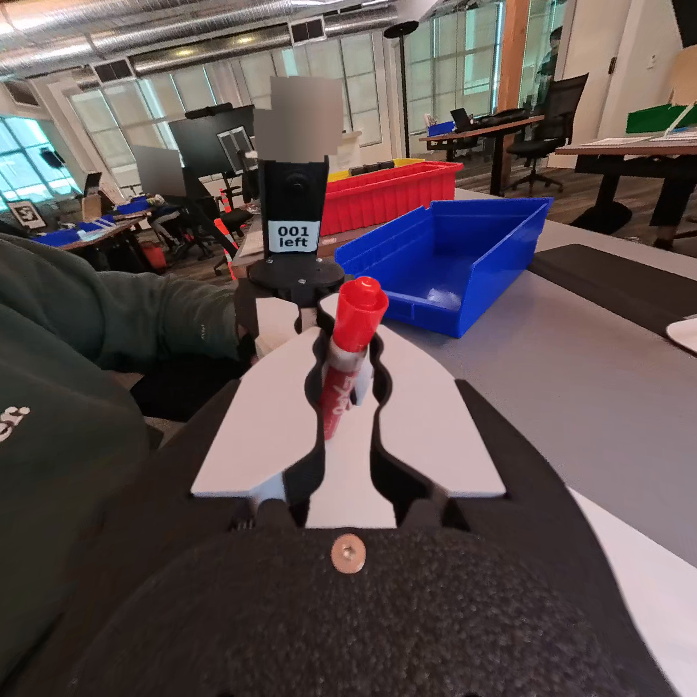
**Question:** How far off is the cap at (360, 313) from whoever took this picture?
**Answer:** About 10.3 centimetres

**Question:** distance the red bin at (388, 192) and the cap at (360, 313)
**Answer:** About 78.2 centimetres

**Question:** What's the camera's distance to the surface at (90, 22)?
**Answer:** About 365.0 centimetres

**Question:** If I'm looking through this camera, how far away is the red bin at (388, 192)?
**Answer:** About 76.9 centimetres

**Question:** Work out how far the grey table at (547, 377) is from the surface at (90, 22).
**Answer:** About 630.3 centimetres

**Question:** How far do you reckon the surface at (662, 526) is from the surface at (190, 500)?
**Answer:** About 27.3 centimetres

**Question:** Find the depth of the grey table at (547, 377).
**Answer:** About 29.9 centimetres

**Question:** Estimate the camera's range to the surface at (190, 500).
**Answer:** About 6.1 centimetres

